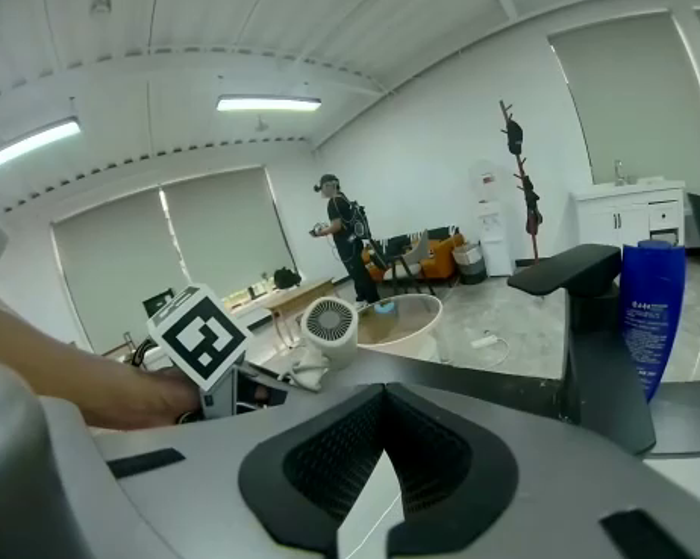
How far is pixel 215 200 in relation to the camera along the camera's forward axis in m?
3.120

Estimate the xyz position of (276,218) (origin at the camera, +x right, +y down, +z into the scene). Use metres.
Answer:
(-1.222, -0.981, 3.690)

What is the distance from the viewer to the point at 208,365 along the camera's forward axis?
17.1cm

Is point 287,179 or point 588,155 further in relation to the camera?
point 287,179

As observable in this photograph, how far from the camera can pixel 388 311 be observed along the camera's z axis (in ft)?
4.418

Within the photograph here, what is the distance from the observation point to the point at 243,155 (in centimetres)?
319.1

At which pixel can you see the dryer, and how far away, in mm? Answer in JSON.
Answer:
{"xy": [326, 327], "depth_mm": 287}

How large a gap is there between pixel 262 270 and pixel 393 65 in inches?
132.31

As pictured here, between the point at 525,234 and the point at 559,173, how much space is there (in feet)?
2.419

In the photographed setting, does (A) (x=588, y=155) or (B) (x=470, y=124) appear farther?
(B) (x=470, y=124)

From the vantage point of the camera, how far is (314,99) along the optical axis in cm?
210.2

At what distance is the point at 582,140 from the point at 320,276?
160.80 inches

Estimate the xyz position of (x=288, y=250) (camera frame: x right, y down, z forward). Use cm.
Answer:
(-103.1, -47.4, 382.7)

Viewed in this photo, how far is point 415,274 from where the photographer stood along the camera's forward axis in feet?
6.839

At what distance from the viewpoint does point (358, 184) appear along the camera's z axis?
3456mm

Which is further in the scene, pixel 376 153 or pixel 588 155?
pixel 376 153

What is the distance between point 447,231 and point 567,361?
2.766m

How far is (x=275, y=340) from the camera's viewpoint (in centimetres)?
263.6
